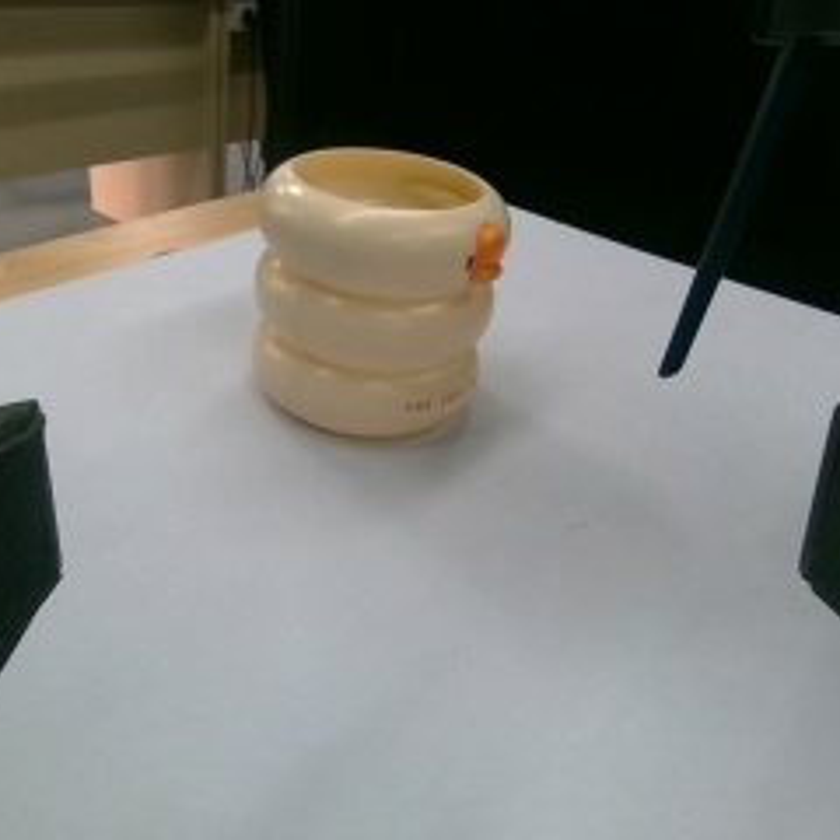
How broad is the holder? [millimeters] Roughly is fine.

96 mm

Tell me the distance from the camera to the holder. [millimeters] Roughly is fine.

285 mm

